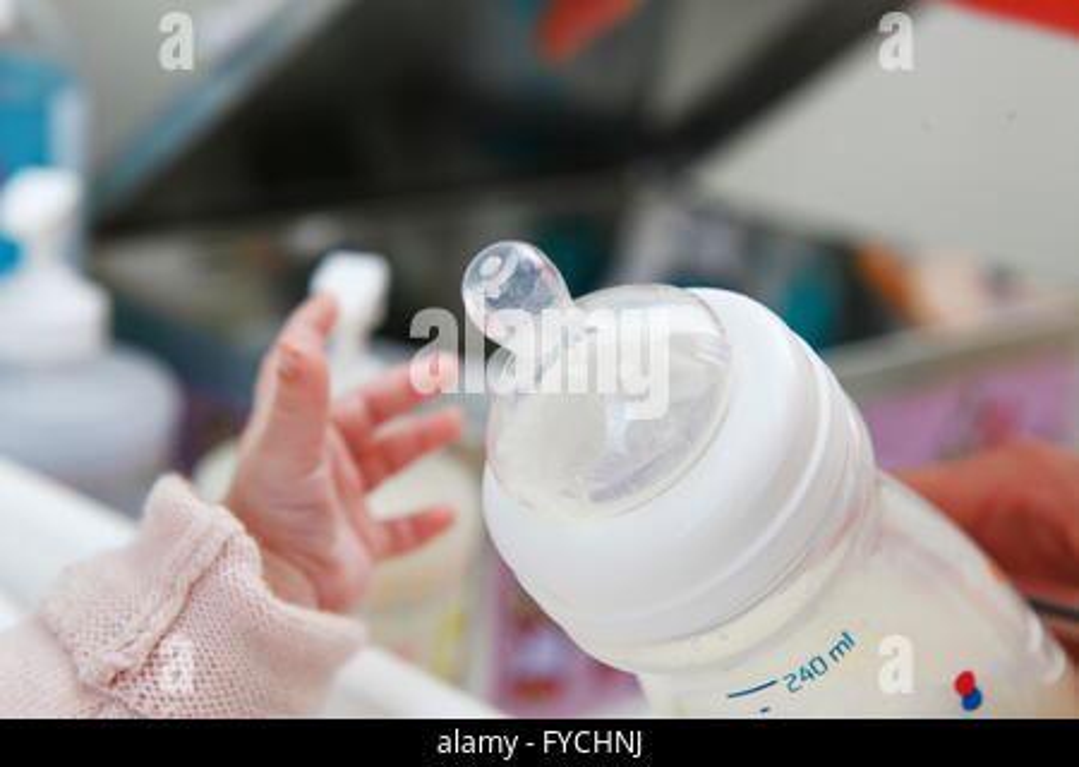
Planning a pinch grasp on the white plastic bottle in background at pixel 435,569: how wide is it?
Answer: 77 mm
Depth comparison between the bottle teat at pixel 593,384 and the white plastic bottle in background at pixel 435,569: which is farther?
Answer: The white plastic bottle in background
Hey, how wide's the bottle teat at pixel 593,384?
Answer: 51 mm
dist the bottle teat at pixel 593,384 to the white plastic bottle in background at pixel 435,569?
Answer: 227 mm
